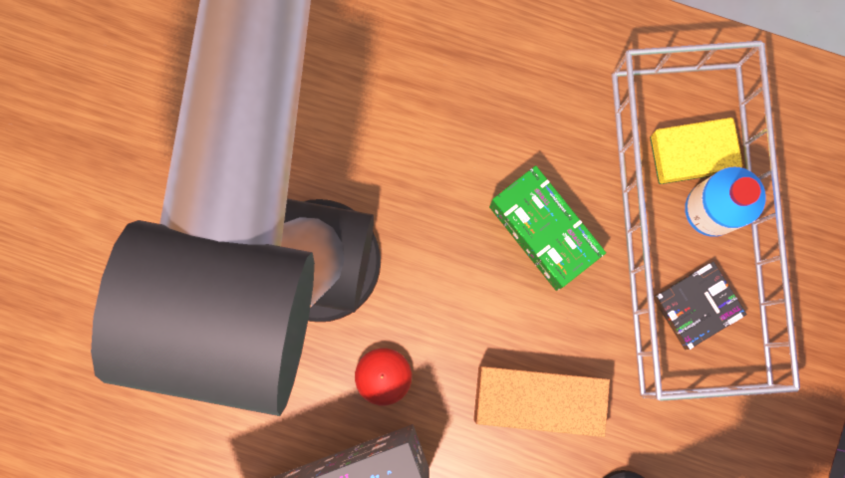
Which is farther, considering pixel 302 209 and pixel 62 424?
pixel 62 424

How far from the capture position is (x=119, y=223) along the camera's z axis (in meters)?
1.349

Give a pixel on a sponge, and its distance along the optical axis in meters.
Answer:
(695, 150), 1.316 meters

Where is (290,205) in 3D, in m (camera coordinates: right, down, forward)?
(-0.142, -0.036, 1.209)

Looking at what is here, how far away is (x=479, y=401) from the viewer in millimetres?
1239

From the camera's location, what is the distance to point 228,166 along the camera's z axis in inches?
29.53

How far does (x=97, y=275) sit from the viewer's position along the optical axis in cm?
134.3

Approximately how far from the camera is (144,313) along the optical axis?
0.689 m

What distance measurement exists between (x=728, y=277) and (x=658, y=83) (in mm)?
249

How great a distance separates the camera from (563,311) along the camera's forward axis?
133.5 cm

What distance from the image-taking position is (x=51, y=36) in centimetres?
137.4

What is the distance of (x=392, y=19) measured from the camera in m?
1.374

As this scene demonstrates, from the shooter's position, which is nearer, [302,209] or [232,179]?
[232,179]

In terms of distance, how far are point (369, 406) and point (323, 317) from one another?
121 millimetres

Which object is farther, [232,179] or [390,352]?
[390,352]

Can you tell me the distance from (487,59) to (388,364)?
39.2cm

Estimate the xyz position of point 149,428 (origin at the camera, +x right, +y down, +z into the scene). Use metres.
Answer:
(-0.320, 0.223, 1.323)

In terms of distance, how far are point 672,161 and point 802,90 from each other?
19.7 centimetres
